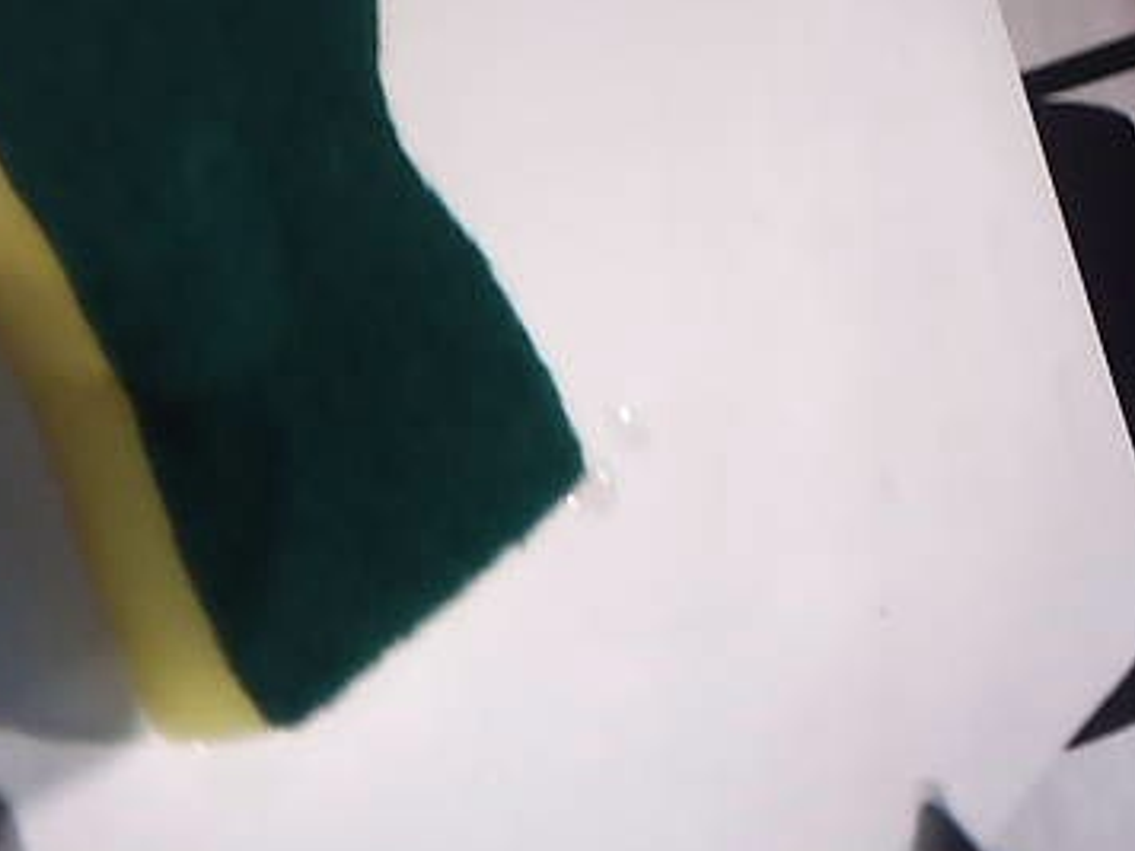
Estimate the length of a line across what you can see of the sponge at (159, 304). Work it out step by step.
Physical size: about 6.1 cm
Opposite edges: (10, 364), (434, 196)
Apparent size = sqrt((434 - 10)^2 + (364 - 196)^2) = 456 px
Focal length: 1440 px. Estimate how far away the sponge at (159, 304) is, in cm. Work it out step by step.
Depth = focal length * physical size / apparent size = 1440 * 6.1 / 456 = 19.3 cm
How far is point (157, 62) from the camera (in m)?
0.18
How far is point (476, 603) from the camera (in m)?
0.24
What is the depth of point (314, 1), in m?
0.20
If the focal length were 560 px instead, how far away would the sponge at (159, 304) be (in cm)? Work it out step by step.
Depth = focal length * physical size / apparent size = 560 * 6.1 / 456 = 7.5 cm
